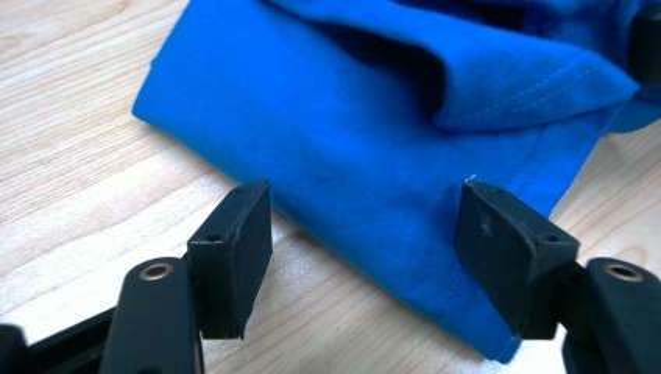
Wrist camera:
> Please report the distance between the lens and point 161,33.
15.9 cm
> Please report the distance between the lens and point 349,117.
10.3 cm
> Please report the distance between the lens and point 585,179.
13.5 cm
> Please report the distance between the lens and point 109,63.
14.8 cm
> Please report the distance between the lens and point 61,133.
13.0 cm
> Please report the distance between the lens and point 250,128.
10.3 cm
